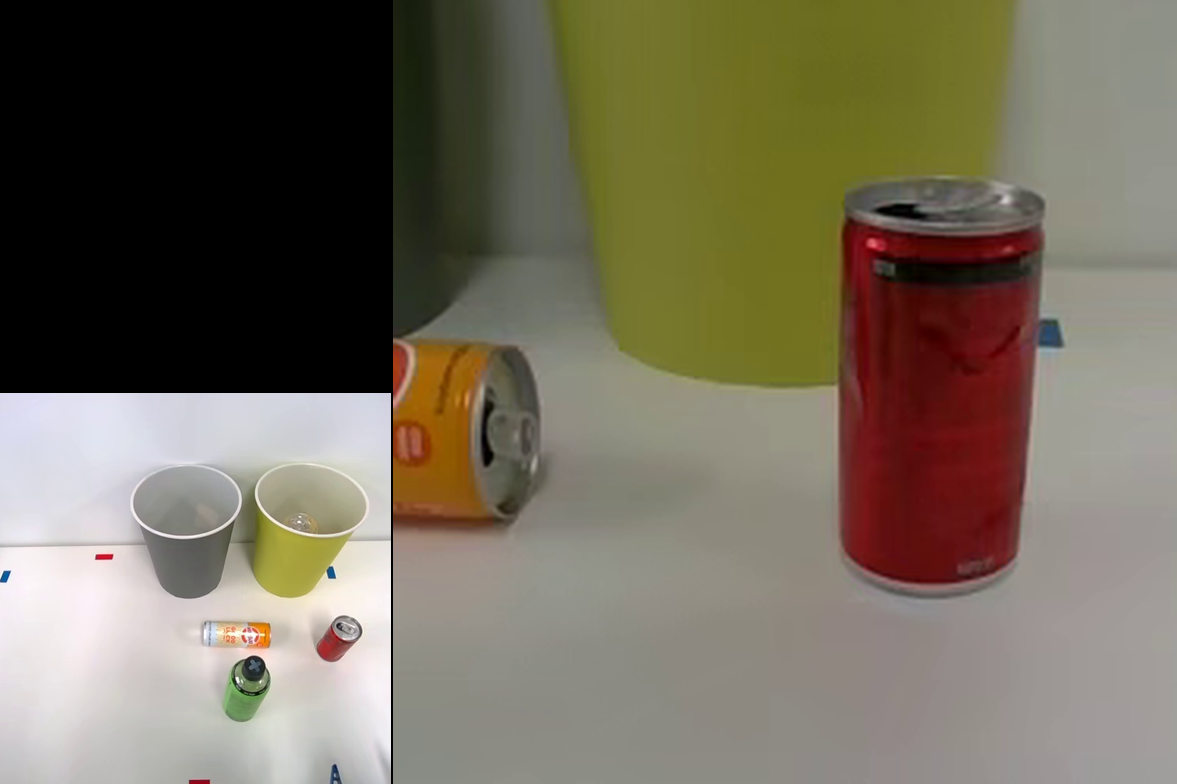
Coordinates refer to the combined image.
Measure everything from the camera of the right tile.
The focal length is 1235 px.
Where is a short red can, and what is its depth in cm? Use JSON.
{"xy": [937, 383], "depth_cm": 31.2}
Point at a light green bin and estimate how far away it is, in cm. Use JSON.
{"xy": [776, 7], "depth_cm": 41.0}
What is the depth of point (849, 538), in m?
0.35
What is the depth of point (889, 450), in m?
0.33
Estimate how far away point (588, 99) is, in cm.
45.2
